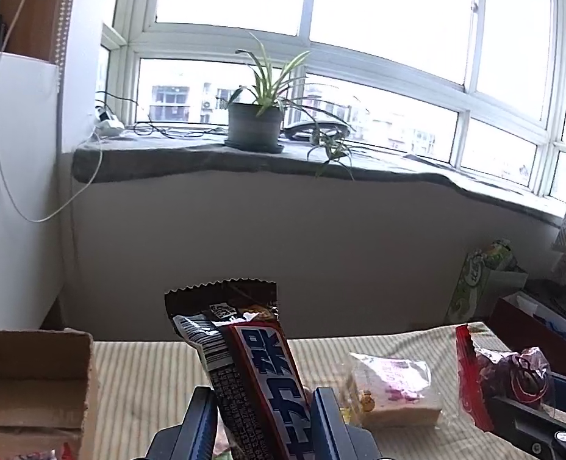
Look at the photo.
Operator: Is the point at (x=515, y=30) less than 0.8 m away from where the picture was taken? (Y/N)
Robot: N
Operator: Which of the potted plant @ (x=262, y=115) and the box @ (x=27, y=377) is the camera farther from?
Robot: I'd go with the potted plant.
Operator: What's the range from the camera to the point at (x=335, y=66)?
Robot: It's 1.507 m away.
Operator: Camera-wise, the brown chocolate bar @ (x=256, y=396) or the point at (x=467, y=247), which is closer?
Robot: Looks like the brown chocolate bar @ (x=256, y=396).
Operator: For this image, determine the depth of the point at (x=21, y=452).
Robot: 0.232 m, roughly.
Operator: Checking: how far is the point at (x=163, y=424) from my camera right now?
Robot: Around 0.313 m.
Operator: How far off is the point at (x=449, y=450) from whoever took this picture?
Robot: Around 0.321 m.
